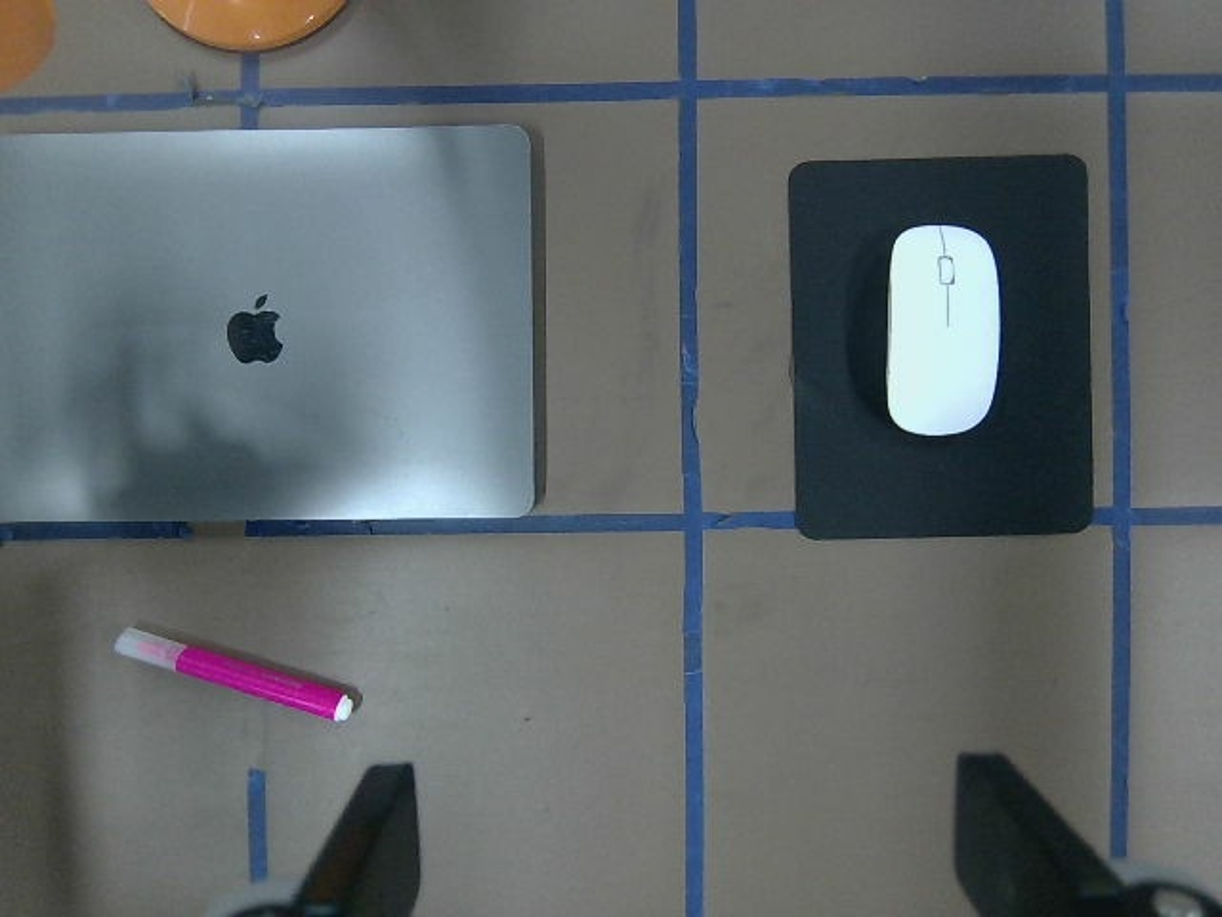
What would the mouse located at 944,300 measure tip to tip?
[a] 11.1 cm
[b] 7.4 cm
a
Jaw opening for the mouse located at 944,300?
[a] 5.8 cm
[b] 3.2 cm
a
